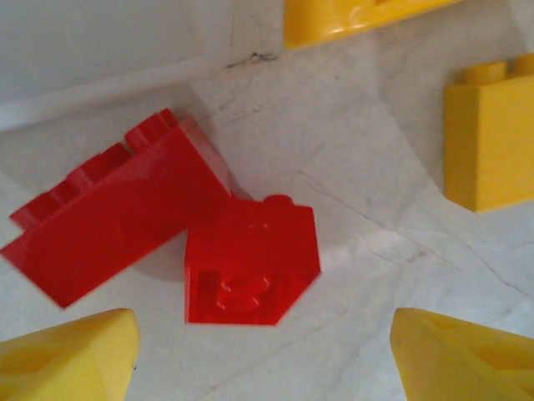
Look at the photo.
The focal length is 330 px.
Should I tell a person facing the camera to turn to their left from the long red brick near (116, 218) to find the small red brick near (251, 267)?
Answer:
Yes.
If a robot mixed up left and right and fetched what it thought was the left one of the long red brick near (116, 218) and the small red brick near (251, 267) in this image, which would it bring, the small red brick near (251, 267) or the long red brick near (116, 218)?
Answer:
The small red brick.
